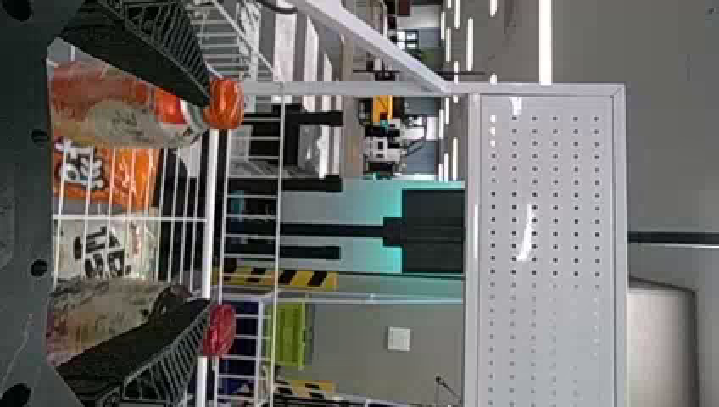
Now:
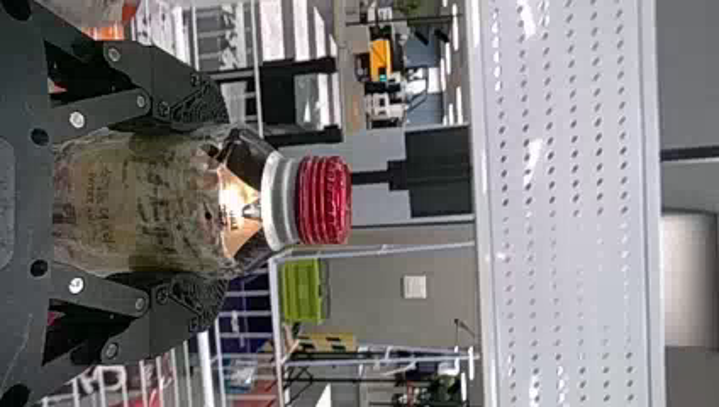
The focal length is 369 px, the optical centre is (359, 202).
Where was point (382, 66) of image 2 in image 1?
[383, 112]
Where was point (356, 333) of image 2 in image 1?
[336, 382]
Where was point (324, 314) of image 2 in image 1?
[306, 359]
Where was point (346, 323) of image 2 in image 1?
[328, 370]
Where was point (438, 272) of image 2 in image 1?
[422, 327]
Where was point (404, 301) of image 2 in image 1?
[387, 352]
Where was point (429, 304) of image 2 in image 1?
[412, 358]
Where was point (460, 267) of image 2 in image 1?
[444, 324]
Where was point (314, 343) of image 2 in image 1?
[292, 389]
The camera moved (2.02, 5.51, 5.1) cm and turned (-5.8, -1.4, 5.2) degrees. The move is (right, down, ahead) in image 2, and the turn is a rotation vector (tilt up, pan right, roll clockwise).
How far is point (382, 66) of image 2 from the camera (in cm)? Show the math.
In image 1: (383, 112)
Lens distortion: small
With the camera's turn undone = (383, 112) rotated by (5.8, 1.4, -5.2) degrees = (383, 69)
Disparity in y = 69 - 66 = 3 px, too small to triangulate
Estimated depth: about 754.7 cm
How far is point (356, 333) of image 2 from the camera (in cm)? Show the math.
In image 1: (336, 382)
Lens distortion: small
With the camera's turn undone = (336, 382) rotated by (5.8, 1.4, -5.2) degrees = (360, 339)
Disparity in y = 339 - 333 = 6 px, too small to triangulate
Estimated depth: about 211.9 cm
